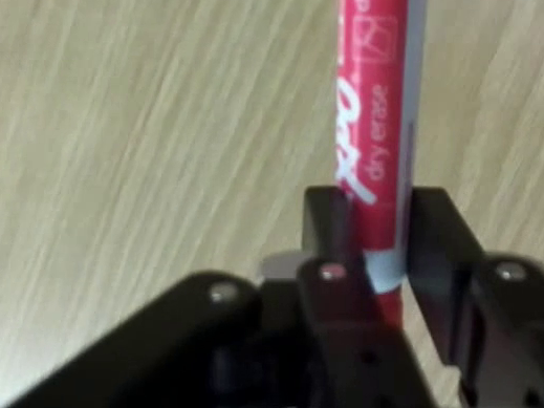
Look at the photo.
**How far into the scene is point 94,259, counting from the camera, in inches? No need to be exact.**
The depth is 12 in.

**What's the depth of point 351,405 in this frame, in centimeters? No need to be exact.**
About 9 cm.

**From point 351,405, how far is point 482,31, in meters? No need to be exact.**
Just about 0.19 m.

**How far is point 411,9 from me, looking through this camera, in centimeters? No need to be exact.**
Depth: 14 cm.

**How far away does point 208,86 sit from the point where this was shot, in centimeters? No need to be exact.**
27 cm or so.

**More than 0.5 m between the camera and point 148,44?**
No

